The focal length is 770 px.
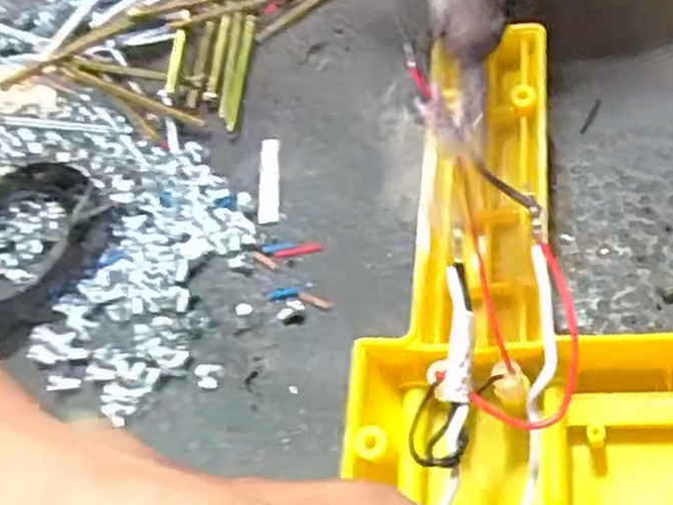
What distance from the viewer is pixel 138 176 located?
0.908ft

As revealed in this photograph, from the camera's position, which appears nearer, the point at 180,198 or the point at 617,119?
the point at 617,119

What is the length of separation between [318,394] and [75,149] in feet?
0.42

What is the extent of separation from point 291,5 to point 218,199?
0.285ft

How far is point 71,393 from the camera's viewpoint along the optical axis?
242mm

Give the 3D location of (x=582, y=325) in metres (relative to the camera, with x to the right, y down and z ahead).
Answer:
(0.069, 0.021, 0.207)

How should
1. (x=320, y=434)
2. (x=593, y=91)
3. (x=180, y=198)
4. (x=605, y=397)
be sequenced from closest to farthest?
1. (x=605, y=397)
2. (x=320, y=434)
3. (x=593, y=91)
4. (x=180, y=198)

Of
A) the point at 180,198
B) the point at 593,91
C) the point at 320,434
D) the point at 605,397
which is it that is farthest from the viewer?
the point at 180,198

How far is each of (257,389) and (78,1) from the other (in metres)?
0.18

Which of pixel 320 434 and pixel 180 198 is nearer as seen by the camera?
pixel 320 434

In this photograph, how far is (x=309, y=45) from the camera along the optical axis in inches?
11.20

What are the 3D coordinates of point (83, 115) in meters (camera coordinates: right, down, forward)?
(-0.085, -0.050, 0.296)

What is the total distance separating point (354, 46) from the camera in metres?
0.28

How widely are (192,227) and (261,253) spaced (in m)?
0.03

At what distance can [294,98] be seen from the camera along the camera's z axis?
0.895 feet

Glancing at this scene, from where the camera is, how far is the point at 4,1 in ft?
1.05

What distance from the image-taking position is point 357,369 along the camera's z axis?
0.625 ft

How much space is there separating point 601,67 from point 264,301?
13.4 cm

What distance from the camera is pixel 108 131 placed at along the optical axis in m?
0.29

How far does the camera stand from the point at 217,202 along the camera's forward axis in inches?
10.27

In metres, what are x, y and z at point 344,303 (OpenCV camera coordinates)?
(0.004, 0.014, 0.231)

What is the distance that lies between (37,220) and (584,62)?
7.36 inches
